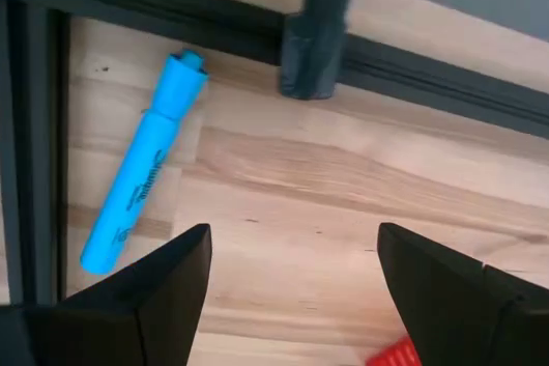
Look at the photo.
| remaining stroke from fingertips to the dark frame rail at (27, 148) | 4 cm |
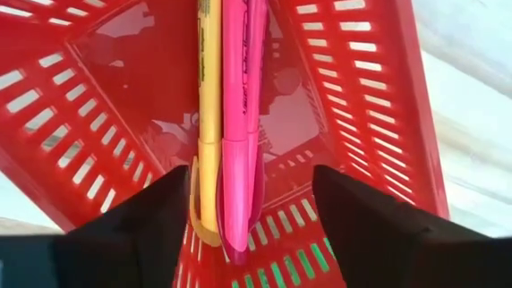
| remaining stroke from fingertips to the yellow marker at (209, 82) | 2 cm |
